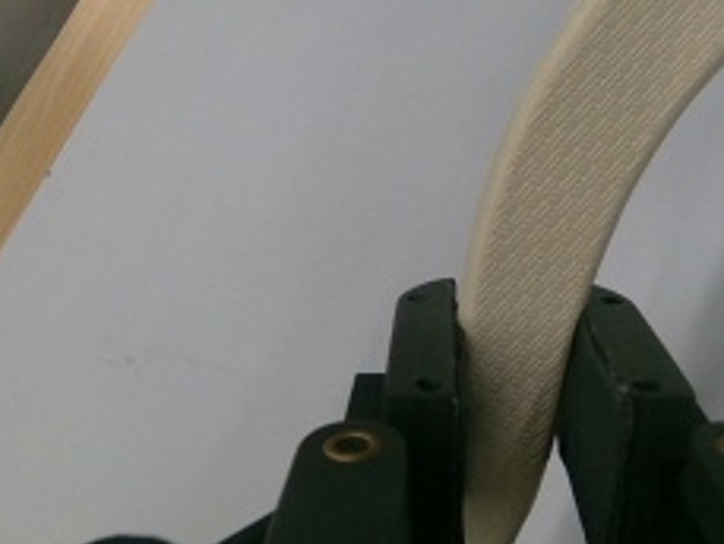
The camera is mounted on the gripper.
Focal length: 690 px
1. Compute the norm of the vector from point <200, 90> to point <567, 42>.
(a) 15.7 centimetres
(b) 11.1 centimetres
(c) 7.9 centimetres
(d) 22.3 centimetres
d
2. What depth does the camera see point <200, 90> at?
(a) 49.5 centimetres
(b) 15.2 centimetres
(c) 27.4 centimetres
c
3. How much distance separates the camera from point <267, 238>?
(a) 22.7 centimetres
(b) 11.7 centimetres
a
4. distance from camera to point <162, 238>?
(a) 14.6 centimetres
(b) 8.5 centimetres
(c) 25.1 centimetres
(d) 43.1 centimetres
c
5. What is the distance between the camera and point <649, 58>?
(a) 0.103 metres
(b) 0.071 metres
b
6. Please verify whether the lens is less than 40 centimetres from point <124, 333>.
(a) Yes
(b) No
a
